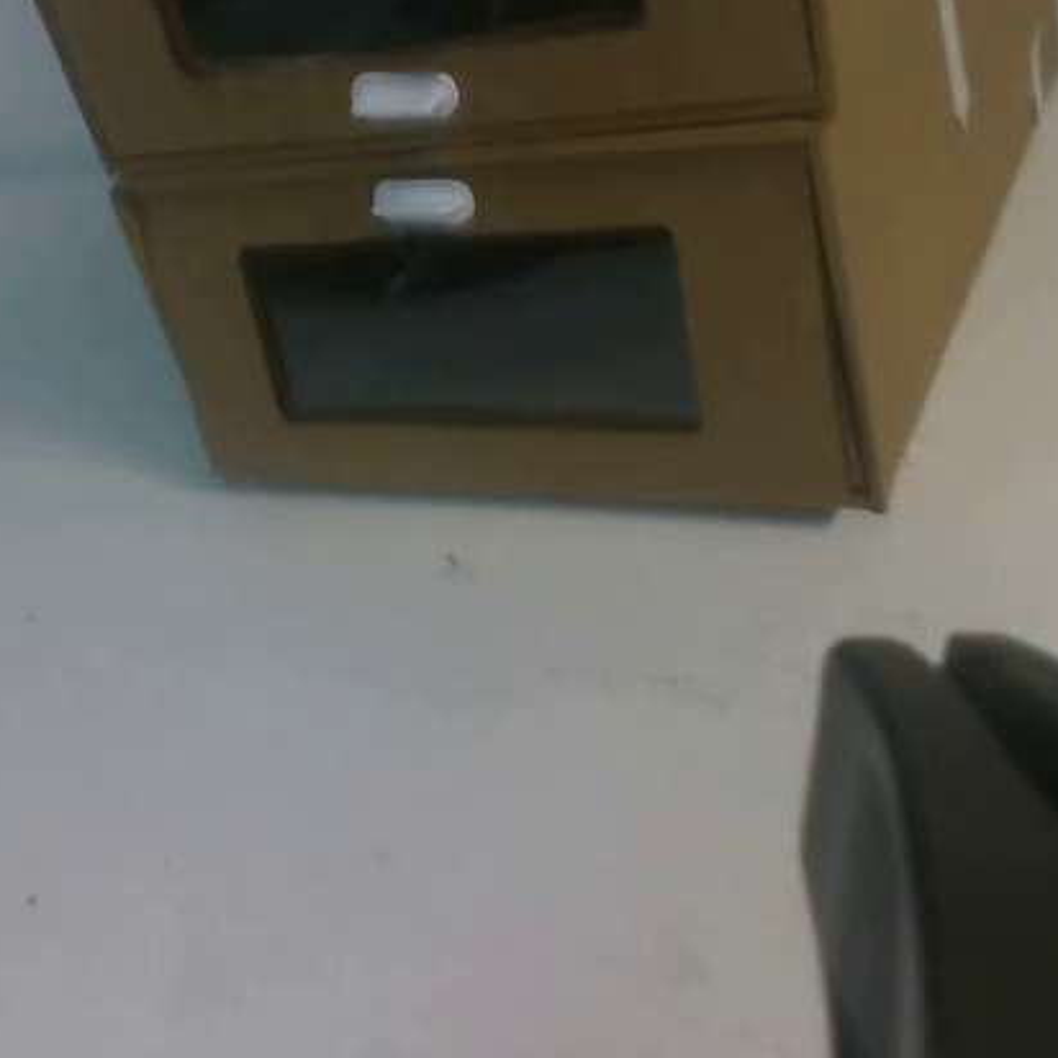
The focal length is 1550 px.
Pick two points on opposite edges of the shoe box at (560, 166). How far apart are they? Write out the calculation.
True span ≈ 36.5 cm
Opposite edges: (109, 166), (1018, 166)
Span in the image = 1018 − 109 = 909 px
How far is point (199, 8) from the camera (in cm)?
50.7
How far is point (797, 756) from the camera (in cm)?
43.2
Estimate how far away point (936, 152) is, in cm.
53.0
